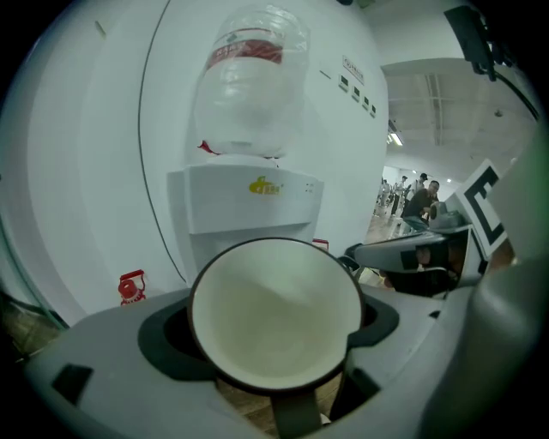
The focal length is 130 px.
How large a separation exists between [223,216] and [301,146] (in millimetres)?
499

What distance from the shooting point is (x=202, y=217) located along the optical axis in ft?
0.564

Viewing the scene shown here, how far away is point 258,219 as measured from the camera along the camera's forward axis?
219mm

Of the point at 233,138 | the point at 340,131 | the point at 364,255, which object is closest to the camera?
the point at 364,255

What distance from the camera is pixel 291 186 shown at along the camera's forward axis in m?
0.228

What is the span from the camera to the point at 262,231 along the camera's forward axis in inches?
9.78

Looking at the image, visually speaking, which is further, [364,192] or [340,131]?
[364,192]

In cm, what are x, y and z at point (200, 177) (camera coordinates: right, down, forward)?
(-10.0, -5.7, 15.5)

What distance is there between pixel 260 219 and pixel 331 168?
2.040 ft

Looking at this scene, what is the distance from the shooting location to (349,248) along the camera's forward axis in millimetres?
1127

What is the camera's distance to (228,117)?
19.3 cm

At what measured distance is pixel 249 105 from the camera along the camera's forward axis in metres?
0.189

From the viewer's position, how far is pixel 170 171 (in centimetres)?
13.6

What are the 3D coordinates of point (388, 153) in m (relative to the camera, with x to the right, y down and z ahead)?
(4.763, -2.812, 4.053)

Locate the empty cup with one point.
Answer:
(274, 312)

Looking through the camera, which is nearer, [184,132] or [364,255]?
[364,255]

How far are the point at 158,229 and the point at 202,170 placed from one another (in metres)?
0.344

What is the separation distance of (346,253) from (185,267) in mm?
1281
